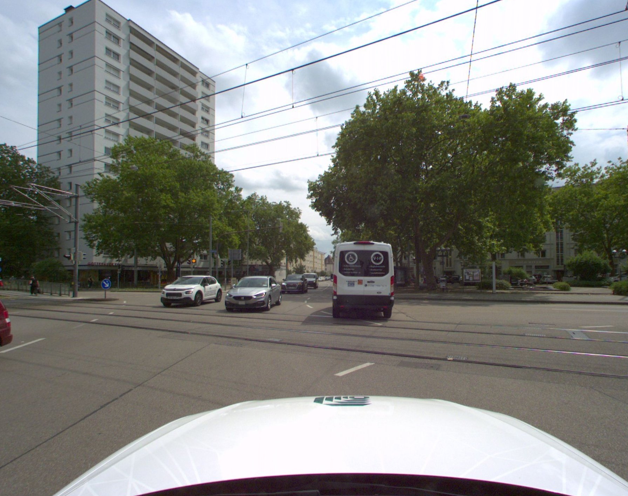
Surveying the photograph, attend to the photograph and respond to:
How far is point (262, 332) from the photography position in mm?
8591

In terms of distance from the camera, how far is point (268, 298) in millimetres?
14002

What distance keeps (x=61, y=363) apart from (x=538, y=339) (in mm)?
9341

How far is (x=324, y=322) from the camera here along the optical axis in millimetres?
10230

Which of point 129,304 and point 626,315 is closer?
point 626,315

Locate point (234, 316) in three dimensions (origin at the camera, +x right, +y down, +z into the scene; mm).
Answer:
(-2809, 2469, 12309)

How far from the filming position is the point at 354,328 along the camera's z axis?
9.19 metres

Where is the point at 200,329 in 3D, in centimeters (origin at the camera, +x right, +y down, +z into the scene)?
(-309, 223, 946)

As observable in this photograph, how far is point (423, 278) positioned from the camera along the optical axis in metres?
34.7

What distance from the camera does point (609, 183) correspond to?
4709 cm

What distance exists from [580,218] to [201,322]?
177ft

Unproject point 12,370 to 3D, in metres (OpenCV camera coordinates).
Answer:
(-4.93, 2.01, 5.84)

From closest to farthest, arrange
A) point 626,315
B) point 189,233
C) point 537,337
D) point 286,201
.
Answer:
point 537,337 < point 626,315 < point 189,233 < point 286,201

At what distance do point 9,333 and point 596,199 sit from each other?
6137 centimetres

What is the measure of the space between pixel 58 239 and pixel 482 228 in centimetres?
6604

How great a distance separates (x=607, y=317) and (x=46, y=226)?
230ft

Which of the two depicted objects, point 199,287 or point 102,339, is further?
point 199,287

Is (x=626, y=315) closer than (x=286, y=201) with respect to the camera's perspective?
Yes

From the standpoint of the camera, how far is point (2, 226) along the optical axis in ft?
165

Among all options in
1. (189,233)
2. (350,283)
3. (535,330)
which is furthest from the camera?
(189,233)

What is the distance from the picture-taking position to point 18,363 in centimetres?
629

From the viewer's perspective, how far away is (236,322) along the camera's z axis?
1064 cm

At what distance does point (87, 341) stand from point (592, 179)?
6242cm
